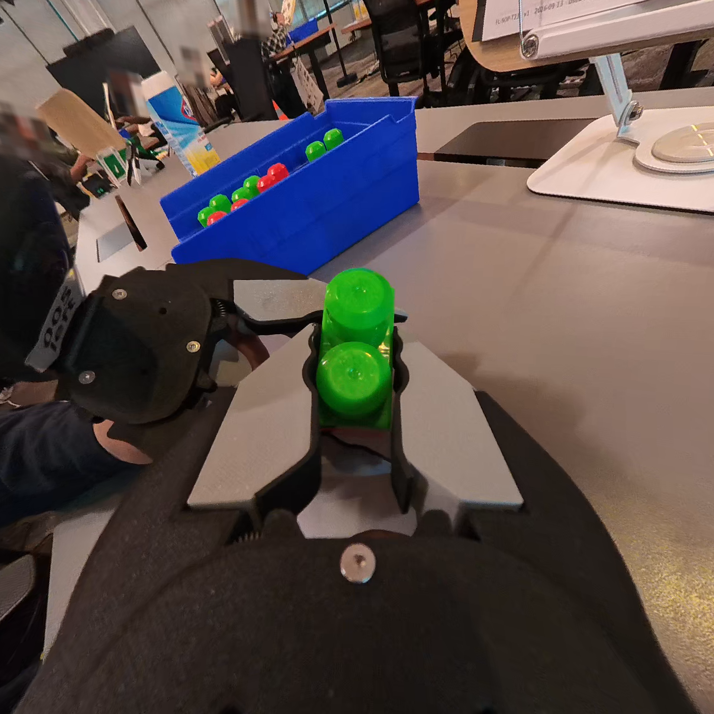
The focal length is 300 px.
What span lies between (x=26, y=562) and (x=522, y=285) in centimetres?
67.0

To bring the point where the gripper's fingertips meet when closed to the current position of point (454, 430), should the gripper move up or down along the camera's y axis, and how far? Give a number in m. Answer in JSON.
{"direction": "down", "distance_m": 0.034}

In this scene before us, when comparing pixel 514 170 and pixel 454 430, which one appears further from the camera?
pixel 514 170

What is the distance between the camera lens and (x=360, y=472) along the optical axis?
152mm

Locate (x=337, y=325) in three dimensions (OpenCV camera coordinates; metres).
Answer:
(-0.008, -0.012, 0.117)

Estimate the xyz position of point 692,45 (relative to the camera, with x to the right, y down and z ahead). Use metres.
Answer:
(1.417, -1.313, 1.265)

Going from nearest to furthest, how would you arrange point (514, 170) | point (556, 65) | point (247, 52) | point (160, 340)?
point (160, 340) → point (514, 170) → point (556, 65) → point (247, 52)

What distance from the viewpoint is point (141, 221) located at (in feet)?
2.664

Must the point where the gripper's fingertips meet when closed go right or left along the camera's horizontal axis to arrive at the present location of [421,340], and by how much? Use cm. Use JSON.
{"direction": "right", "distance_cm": 5.3}

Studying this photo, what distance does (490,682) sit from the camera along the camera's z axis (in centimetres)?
3.8

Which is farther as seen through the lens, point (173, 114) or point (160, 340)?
point (173, 114)

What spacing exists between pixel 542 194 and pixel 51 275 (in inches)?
14.84

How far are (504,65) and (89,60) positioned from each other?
6.719 m

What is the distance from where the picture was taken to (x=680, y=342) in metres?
0.176

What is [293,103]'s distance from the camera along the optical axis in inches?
143.97

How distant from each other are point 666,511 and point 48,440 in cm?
38.9

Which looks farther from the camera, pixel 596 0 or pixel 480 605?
pixel 596 0

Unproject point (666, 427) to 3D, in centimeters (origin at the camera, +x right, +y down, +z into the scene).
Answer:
(15.8, 3.6, 15.3)

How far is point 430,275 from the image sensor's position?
28.6 cm

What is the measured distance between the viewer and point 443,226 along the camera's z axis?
0.328m

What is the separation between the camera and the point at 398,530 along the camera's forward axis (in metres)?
0.165

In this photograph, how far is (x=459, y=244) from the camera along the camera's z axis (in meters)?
0.299

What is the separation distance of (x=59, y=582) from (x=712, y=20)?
521mm

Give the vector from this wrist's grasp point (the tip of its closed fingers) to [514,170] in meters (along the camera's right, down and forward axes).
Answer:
(0.183, -0.201, 0.194)

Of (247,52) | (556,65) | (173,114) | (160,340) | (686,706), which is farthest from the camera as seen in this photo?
(247,52)

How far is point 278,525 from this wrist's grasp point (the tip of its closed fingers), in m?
0.107

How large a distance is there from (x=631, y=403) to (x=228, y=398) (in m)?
0.204
